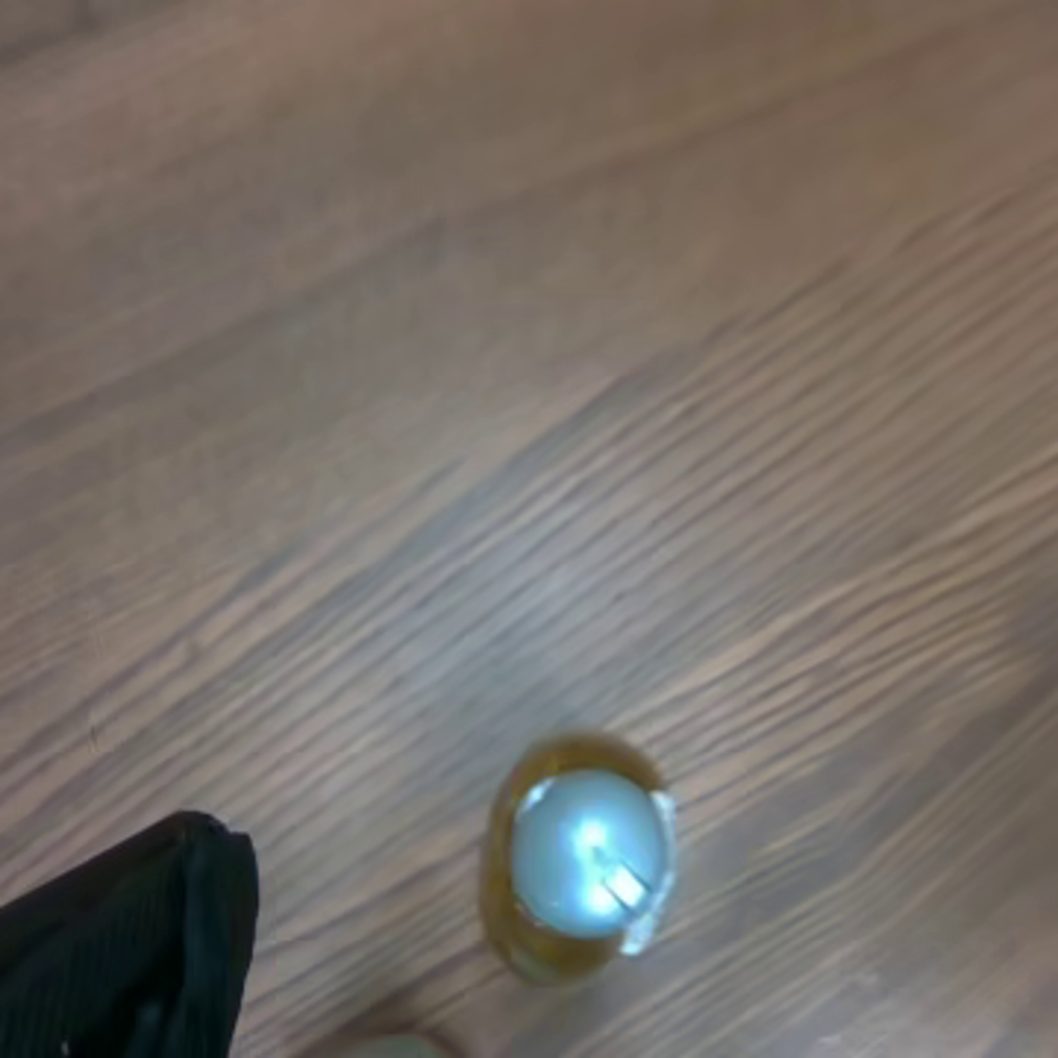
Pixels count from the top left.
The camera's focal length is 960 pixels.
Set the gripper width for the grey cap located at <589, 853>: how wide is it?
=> Approx. 3.1 cm
